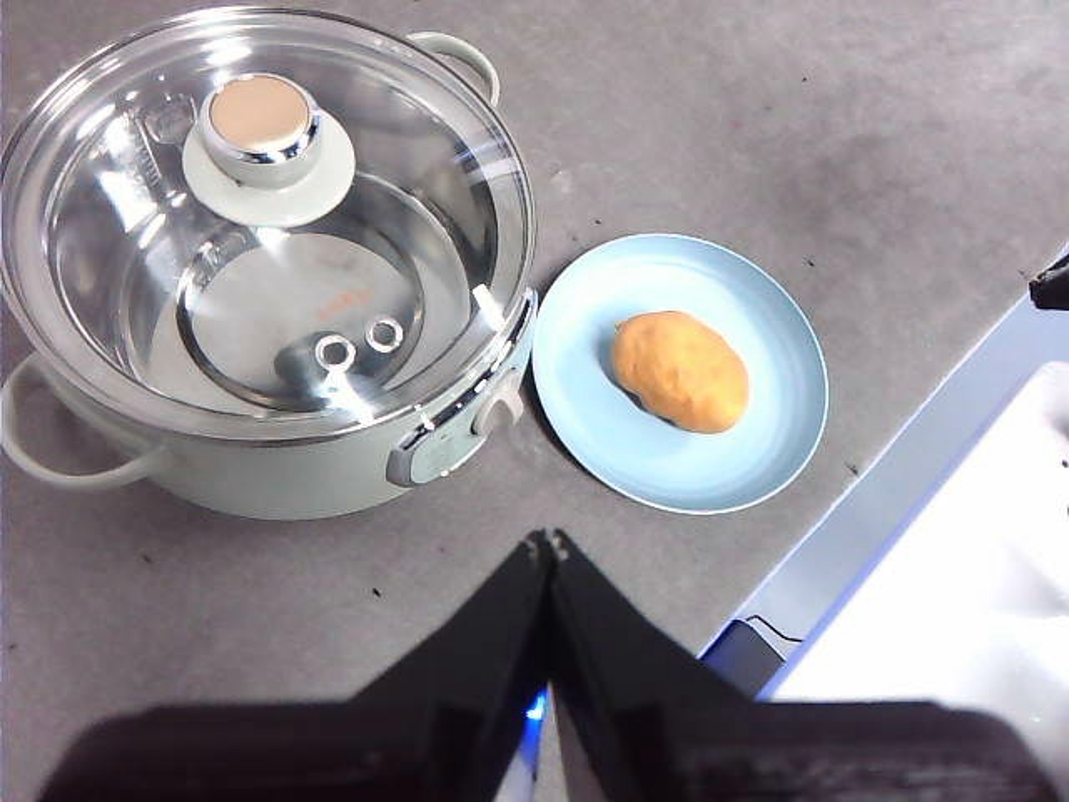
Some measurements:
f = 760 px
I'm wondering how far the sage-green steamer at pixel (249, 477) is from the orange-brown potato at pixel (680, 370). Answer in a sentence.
Between the orange-brown potato and the sage-green steamer, the distance is 25.0 centimeters.
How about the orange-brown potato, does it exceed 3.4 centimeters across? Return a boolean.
true
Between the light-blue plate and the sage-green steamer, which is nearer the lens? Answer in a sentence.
In the comparison between the sage-green steamer and the light-blue plate, the closer to the camera is the sage-green steamer.
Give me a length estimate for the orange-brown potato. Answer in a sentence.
End to end, the orange-brown potato spans about 9.3 centimeters.
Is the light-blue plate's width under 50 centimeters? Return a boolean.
true
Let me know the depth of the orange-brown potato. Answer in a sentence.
From where the picture was taken, the orange-brown potato is about 45.9 centimeters away.
